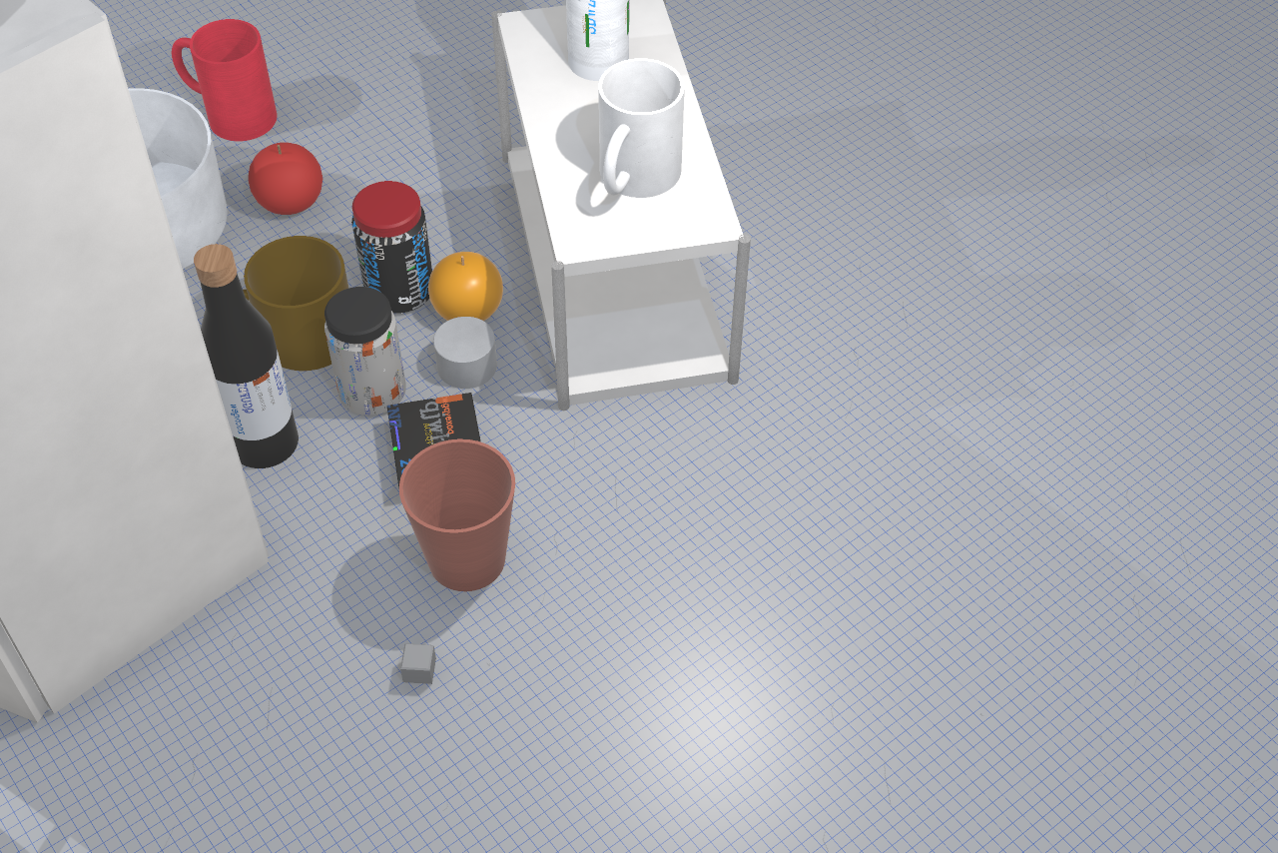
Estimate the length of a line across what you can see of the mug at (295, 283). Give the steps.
Real size ≈ 12.1 cm
Edges: (295, 236), (295, 370)
Apparent size = 370 - 236 = 134 px
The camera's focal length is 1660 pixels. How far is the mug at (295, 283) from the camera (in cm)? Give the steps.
Distance = focal length * real size / apparent size = 1660 * 12.1 / 134 = 149.9 cm
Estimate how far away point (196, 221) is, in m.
1.561
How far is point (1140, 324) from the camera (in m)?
1.551
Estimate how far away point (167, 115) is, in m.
1.619
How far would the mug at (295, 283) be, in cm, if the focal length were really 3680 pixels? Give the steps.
Distance = focal length * real size / apparent size = 3680 * 12.1 / 134 = 332.3 cm
